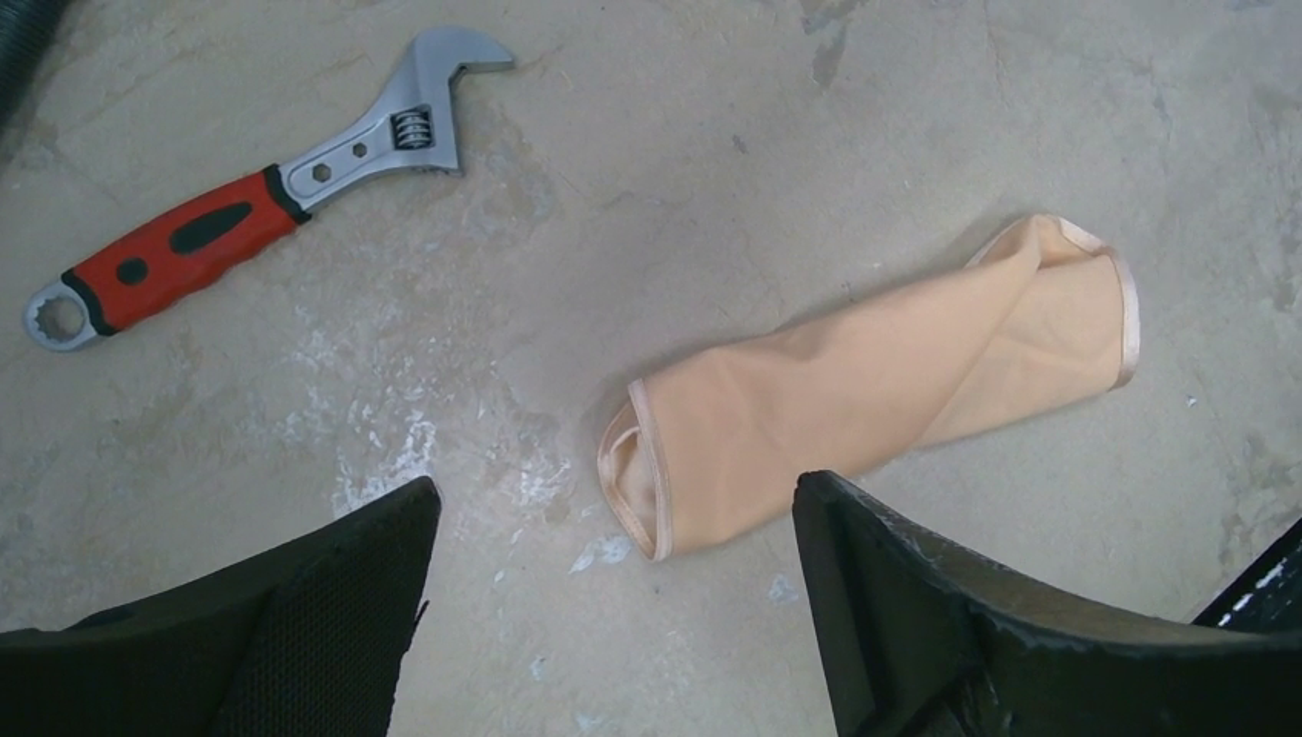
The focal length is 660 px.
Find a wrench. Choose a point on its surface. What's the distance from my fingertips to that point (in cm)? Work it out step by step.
Where the fingertips would meet: at (626, 486), depth ~ 14.8 cm
Wrench: at (178, 252), depth ~ 30.0 cm
Forward = object depth - fingertip depth = 30.0 - 14.8 = 15.2 cm
Right of the fingertips ~ -21.4 cm
Down from the fingertips ~ -8.1 cm
Total distance = sqrt(forward**2 + right**2 + down**2) = sqrt(15.2**2 + (-21.4)**2 + (-8.1)**2) = 27.5 cm
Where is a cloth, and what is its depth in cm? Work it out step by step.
Pixel: (1001, 338)
Edges: (602, 487), (1132, 279)
Apparent size = sqrt((1132 - 602)**2 + (487 - 279)**2) = 569 px
Real size ~ 28.4 cm
Depth = focal length * real size / apparent size = 660 * 28.4 / 569 = 32.9 cm
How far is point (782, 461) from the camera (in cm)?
31.9
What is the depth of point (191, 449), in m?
0.318
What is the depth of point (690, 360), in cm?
32.2
